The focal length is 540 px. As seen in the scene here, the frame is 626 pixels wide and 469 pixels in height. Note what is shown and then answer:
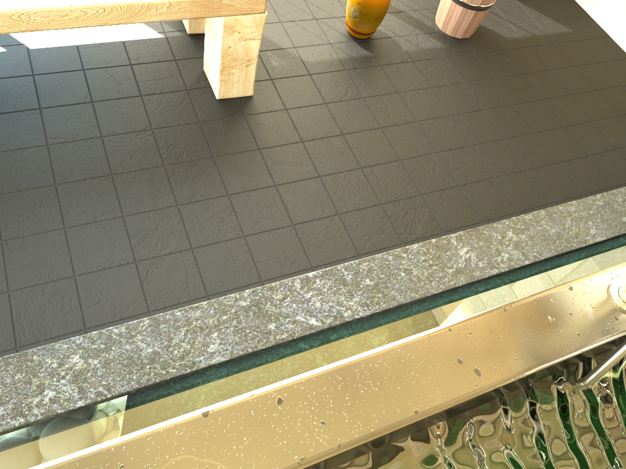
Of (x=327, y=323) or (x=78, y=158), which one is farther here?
(x=78, y=158)

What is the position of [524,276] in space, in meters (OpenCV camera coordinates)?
(0.66, 0.16, 1.69)

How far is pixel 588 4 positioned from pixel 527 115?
99 centimetres

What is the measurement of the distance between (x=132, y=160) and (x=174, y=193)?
18cm

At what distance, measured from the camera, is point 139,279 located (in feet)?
4.74

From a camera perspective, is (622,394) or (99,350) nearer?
(622,394)

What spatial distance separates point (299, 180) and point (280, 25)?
78 centimetres

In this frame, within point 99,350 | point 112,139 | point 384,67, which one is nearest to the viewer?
point 99,350

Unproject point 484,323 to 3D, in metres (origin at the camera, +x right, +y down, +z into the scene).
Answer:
(0.22, 0.12, 0.70)

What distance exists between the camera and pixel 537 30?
8.27 ft

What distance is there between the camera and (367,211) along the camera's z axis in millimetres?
1726

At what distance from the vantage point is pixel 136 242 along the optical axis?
4.94 ft

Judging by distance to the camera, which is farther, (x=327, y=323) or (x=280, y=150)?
(x=280, y=150)

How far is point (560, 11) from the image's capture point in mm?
2655

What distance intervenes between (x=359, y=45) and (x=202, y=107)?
0.74m

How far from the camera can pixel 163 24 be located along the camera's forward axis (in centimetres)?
203

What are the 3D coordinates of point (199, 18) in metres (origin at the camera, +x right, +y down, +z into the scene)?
(-0.33, -0.60, 1.57)

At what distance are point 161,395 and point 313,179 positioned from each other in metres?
0.81

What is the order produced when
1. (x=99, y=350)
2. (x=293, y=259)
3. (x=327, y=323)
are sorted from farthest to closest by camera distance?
(x=293, y=259) → (x=327, y=323) → (x=99, y=350)

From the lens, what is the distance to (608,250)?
1.82m

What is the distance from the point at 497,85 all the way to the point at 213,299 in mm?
1533

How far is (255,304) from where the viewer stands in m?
1.38

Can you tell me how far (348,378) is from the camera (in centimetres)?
62
